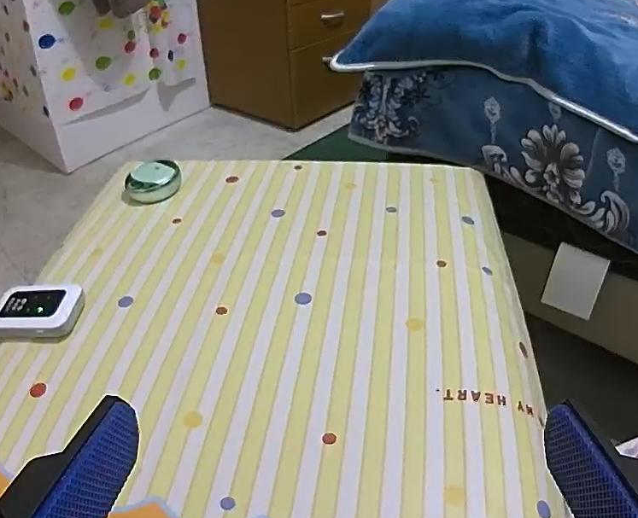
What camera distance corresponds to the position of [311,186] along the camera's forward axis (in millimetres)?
599

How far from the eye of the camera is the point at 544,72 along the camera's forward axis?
0.568 m

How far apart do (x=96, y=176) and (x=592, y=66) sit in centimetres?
144.8

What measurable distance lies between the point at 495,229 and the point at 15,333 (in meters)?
0.505

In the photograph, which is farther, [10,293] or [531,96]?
[531,96]

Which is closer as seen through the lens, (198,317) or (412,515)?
(412,515)

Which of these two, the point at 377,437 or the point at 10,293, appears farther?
the point at 10,293

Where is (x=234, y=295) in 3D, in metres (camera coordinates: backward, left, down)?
(-0.458, 0.074, 0.032)

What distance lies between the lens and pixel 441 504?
0.296 metres

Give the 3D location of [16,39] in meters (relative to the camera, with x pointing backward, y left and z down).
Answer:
(-1.369, 0.966, -0.693)

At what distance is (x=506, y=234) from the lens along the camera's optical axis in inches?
29.83

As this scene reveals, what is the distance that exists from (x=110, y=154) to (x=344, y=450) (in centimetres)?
157.8

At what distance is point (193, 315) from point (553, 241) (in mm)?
528

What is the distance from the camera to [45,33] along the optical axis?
4.290 feet

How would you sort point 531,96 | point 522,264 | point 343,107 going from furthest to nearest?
point 343,107 > point 522,264 > point 531,96

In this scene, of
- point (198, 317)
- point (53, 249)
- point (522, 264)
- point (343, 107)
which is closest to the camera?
point (198, 317)

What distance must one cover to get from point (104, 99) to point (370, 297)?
1439 millimetres

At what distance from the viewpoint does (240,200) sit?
0.582 metres

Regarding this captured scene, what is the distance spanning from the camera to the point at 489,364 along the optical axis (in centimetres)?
38.8

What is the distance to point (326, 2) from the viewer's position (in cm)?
150.9

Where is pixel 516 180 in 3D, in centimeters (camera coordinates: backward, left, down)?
(-69.2, -27.4, -11.0)

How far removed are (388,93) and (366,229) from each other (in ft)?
1.071

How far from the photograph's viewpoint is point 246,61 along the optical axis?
165.7cm
